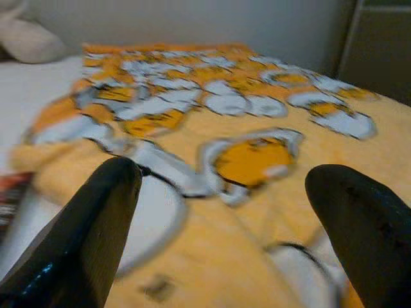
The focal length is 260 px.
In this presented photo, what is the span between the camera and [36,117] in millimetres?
581

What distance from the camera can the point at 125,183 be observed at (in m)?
0.087

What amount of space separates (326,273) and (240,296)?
0.352ft

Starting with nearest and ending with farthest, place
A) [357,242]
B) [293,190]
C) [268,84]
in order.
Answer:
[357,242]
[293,190]
[268,84]

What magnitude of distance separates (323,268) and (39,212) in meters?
0.332

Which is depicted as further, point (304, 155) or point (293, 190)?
point (304, 155)

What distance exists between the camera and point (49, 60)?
0.988 metres

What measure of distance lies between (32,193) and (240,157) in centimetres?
28.8

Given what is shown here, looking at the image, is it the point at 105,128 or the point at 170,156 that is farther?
the point at 105,128

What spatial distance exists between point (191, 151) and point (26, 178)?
0.757ft

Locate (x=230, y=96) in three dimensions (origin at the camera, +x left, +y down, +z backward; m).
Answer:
(-0.066, -0.138, -0.652)

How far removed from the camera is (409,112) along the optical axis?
582 millimetres

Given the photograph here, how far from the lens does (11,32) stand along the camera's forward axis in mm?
927

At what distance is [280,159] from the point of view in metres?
0.401

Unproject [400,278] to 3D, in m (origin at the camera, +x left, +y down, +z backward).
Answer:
(-0.046, 0.029, -0.061)

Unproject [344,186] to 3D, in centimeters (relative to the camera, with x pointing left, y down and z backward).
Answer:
(-4.3, 1.0, -8.0)

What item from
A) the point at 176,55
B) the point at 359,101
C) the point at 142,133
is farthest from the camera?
the point at 176,55

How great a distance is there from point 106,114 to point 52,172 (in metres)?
0.226

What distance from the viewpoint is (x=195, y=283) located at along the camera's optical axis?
0.223m

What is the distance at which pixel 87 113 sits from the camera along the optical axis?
0.541 m

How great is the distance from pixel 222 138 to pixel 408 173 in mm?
283

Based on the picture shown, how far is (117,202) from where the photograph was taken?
3.07 inches

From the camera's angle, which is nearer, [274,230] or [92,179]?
[92,179]
